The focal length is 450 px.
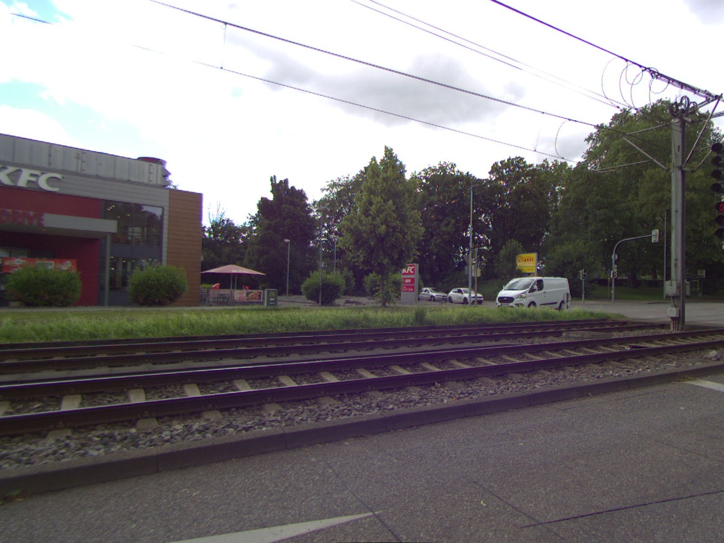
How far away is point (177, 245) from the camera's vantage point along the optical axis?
105ft

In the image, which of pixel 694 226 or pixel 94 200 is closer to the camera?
pixel 94 200

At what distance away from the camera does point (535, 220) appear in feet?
196

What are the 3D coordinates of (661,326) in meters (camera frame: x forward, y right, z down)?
(14.13, 9.87, 1.76)

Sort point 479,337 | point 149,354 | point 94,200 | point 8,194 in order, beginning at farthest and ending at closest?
point 94,200
point 8,194
point 479,337
point 149,354

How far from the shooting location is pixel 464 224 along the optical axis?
57.7 metres

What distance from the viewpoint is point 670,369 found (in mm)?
6751

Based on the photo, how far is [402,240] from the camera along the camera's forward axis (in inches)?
1010

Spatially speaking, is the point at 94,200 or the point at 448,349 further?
the point at 94,200

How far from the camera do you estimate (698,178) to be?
164 ft

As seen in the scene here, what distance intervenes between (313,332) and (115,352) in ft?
14.8

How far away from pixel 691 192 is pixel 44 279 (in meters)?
60.3

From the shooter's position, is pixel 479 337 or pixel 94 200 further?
pixel 94 200

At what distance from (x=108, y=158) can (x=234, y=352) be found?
28.1 m

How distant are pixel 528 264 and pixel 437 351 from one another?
4106cm

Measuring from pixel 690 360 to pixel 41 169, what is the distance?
1281 inches

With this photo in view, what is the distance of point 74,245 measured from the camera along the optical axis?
1122 inches

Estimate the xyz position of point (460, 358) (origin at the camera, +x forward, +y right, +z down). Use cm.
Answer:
(842, 189, 160)

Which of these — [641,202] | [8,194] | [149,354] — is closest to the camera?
[149,354]

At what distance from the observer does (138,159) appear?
3226 centimetres

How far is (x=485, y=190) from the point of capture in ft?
198

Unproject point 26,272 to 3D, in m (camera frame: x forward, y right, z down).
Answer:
(21.32, -15.29, 0.04)

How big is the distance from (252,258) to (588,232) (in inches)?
1513
